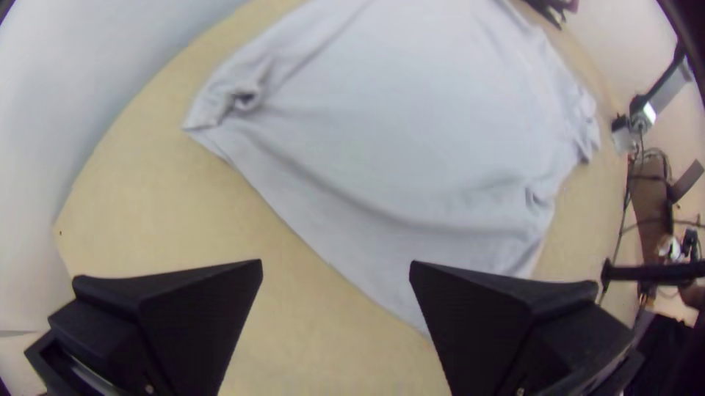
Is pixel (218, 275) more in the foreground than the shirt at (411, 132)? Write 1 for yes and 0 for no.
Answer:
1
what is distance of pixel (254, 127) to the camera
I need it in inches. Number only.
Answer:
10
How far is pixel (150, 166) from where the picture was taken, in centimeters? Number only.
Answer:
23
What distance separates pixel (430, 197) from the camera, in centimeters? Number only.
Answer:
24
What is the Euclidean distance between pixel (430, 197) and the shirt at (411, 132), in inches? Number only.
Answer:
3
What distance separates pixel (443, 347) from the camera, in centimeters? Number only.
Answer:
7
